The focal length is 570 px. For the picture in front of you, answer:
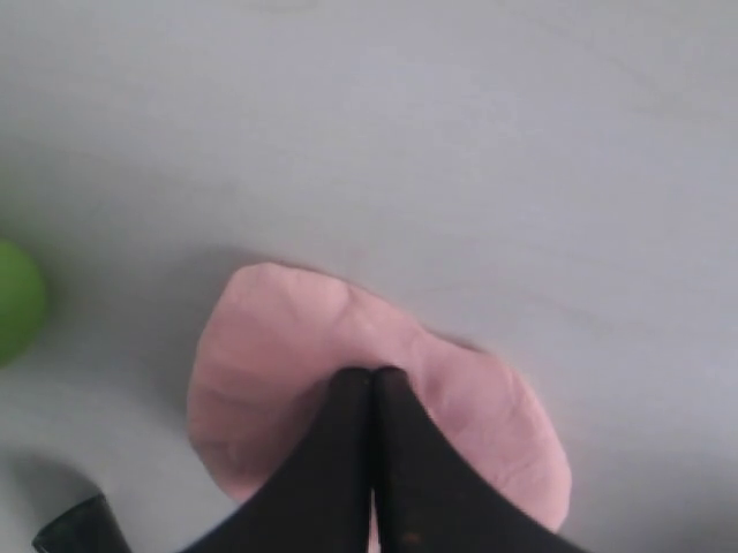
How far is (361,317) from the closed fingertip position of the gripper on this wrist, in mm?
27

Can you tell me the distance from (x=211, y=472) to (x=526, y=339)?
0.065 m

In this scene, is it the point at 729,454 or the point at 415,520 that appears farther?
the point at 729,454

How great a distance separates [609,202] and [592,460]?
48 millimetres

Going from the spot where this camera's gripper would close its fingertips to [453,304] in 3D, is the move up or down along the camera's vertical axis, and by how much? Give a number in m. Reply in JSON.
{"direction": "up", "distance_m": 0.025}

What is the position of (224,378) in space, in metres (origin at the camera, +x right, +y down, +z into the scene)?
(-0.027, 0.024, 0.108)

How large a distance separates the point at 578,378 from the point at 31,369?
0.345 ft

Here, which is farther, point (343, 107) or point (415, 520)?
point (343, 107)

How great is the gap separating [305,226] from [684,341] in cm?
7.0

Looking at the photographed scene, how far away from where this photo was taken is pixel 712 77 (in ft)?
0.301

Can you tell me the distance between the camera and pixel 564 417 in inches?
4.12

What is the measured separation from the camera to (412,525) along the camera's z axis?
2.56 inches

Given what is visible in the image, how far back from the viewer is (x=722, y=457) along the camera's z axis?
0.339 ft

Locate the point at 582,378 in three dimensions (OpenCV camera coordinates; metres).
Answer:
(0.039, 0.022, 0.103)

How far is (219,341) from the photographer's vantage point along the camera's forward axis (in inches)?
4.21

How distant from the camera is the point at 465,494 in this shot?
73mm

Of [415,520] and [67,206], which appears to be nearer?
[415,520]

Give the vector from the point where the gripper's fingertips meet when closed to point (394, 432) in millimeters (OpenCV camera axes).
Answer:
(3, -6, -31)

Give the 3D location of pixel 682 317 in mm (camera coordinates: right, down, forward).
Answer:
(54, 11, 99)

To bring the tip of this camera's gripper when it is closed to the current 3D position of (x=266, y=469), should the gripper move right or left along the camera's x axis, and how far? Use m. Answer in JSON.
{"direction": "left", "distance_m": 0.021}

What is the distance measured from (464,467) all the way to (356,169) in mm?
51

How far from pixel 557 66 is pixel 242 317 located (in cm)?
7.0

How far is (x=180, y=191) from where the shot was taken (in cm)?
10.4

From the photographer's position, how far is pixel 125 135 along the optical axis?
103 mm

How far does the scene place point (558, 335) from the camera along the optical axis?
102 millimetres
